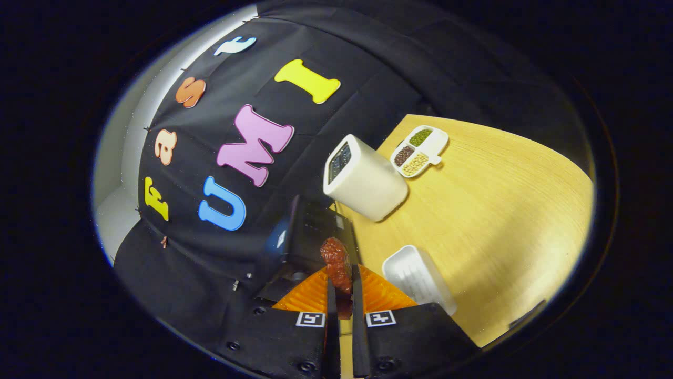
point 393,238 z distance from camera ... 0.337 m
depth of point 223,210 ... 0.818 m
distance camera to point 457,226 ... 0.224 m
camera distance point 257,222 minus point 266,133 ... 0.185 m
